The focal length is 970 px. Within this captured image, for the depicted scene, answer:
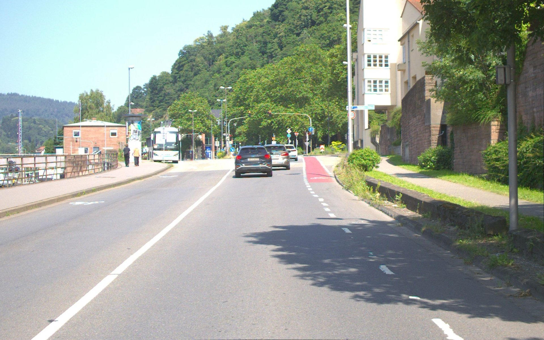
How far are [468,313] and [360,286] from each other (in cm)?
191

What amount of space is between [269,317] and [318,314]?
0.46 metres

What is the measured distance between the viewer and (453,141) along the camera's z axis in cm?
4131

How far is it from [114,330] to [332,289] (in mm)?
2850

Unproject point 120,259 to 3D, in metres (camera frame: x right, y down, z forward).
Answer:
(-2.02, 1.25, 13.09)

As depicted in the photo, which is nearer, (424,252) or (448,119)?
(424,252)

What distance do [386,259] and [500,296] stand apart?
3226 mm

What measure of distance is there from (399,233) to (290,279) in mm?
6134

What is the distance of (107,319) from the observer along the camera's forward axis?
28.3 feet

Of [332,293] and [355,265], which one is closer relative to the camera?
[332,293]

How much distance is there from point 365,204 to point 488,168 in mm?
11009

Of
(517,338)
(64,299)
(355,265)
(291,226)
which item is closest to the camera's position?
(517,338)

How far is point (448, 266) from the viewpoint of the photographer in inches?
484

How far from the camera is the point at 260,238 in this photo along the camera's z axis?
15688 millimetres

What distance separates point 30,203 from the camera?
2603 centimetres

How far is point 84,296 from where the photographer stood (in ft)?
32.7

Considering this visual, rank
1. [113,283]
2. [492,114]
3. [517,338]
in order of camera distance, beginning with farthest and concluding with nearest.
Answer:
[492,114] > [113,283] > [517,338]

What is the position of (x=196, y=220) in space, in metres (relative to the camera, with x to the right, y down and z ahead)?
(-1.51, 1.09, 19.85)

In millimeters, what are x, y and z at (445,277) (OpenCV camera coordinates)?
(2036, 1275, 11253)

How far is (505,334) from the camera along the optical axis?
782cm

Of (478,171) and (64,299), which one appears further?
(478,171)

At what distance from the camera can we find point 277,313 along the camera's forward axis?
8.86 m

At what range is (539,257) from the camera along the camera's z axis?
468 inches
